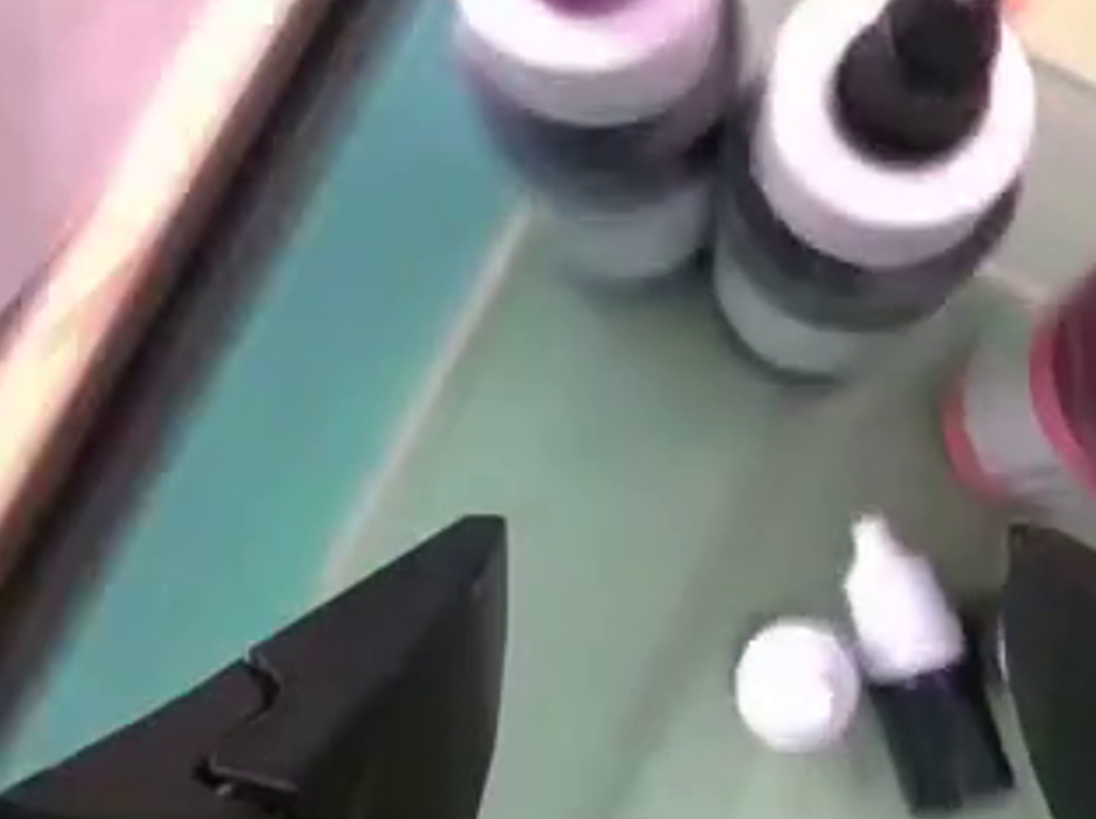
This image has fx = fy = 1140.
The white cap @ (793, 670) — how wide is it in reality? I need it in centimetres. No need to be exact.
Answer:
My estimate is 2 centimetres.
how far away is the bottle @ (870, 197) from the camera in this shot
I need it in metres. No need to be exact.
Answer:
I'd estimate 0.11 metres.
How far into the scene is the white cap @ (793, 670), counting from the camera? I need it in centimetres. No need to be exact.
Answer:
The white cap @ (793, 670) sits about 16 centimetres away.
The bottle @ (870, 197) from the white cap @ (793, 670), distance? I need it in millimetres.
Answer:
It comes to 78 millimetres.
